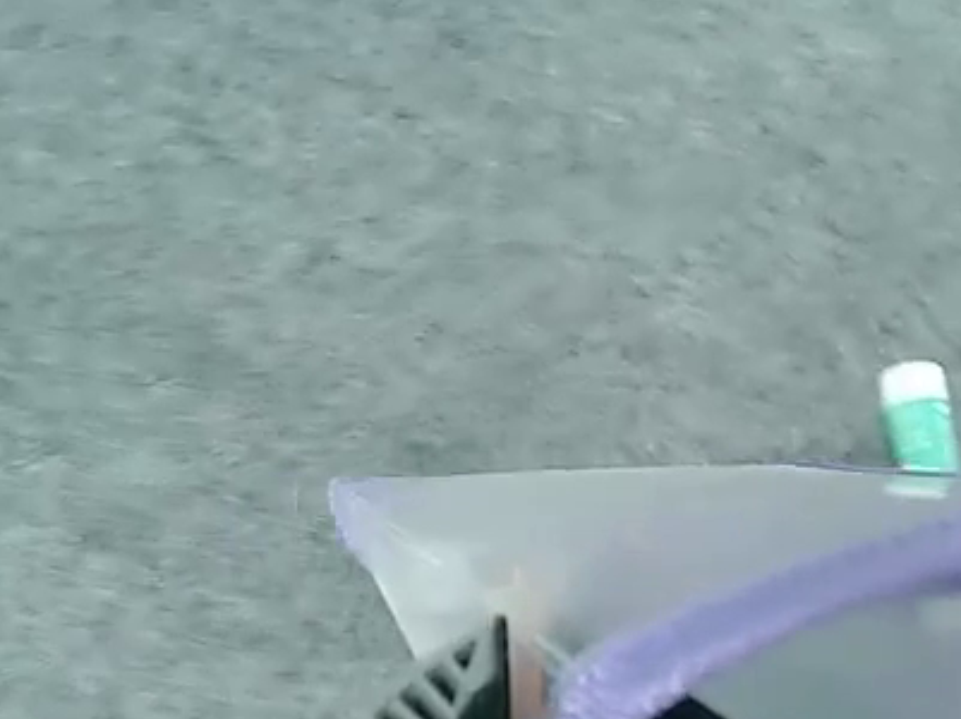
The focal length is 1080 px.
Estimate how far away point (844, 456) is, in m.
0.340
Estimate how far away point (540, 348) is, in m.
0.335
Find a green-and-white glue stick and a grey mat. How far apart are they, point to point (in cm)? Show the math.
Green-and-white glue stick: pixel (916, 415), depth ~ 33.3 cm
Grey mat: pixel (200, 190), depth ~ 33.6 cm
Offset in the image plane ~ 23.2 cm
Depth offset = 33.6 - 33.3 = 0.3 cm
Straight-line distance = sqrt(offset in the image plane**2 + depth offset**2) = sqrt(23.2**2 + 0.3**2) = 23.2 cm
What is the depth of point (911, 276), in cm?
37.2
